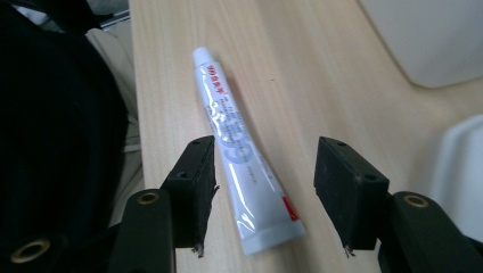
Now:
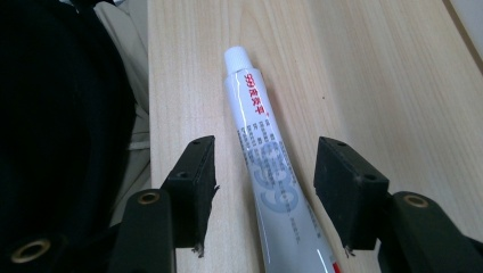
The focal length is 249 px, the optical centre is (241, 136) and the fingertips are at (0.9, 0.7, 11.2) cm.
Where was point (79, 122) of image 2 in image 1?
[78, 129]
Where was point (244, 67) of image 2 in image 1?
[207, 61]
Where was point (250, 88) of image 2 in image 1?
[212, 75]
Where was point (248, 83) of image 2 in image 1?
[211, 73]
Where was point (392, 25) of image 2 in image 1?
[321, 21]
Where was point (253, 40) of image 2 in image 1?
[216, 43]
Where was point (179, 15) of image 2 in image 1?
[157, 29]
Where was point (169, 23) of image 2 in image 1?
[149, 36]
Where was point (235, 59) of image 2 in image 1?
[200, 56]
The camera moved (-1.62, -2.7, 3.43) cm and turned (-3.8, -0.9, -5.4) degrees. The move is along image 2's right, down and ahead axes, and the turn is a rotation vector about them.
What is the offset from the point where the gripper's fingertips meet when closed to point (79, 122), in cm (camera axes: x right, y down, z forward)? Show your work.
Match in image 1: (78, 129)
Lens distortion: small
Corrected for the turn = (78, 129) rotated by (3.8, 0.9, 5.4) degrees = (85, 97)
Parallax in y = 97 - 122 = -25 px
Pixels from centre = 97 - 136 = -39 px
Depth = (focal length * move down - pixels from centre * move ahead) / parallax = (249 * (-2.7) - (-39) * 3.43) / (-25) = (-672.3 - (-133.77)) / (-25) = -538.53 / (-25) = 21.5 cm
Right of the camera: about -14.2 cm
Down from the camera: about -1.2 cm
Offset = (right, down, depth) - fingertips = (-14.2, -1.2, 21.5) - (0.9, 0.7, 11.2) = (-15.1, -1.9, 10.3) cm
Is that point where the fingertips would close? no
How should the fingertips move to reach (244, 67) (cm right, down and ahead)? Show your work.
Match in image 1: (207, 61)
Lens distortion: small
Corrected for the turn = (207, 61) rotated by (3.8, 0.9, 5.4) degrees = (218, 40)
Parallax in y = 40 - 67 = -27 px
Pixels from centre = 40 - 136 = -96 px
Depth = (focal length * move down - pixels from centre * move ahead) / parallax = (249 * (-2.7) - (-96) * 3.43) / (-27) = (-672.3 - (-329.28)) / (-27) = -343.02 / (-27) = 12.7 cm
Right of the camera = (x - centre x) * depth / focal length = (244 - 241) * 12.7 / 249 = 0.2 cm
Down from the camera = (y - centre y) * depth / focal length = (67 - 136) * 12.7 / 249 = -3.5 cm
Offset = (right, down, depth) - fingertips = (0.2, -3.5, 12.7) - (0.9, 0.7, 11.2) = (-0.7, -4.2, 1.5) cm
Is that point where the fingertips would close? no
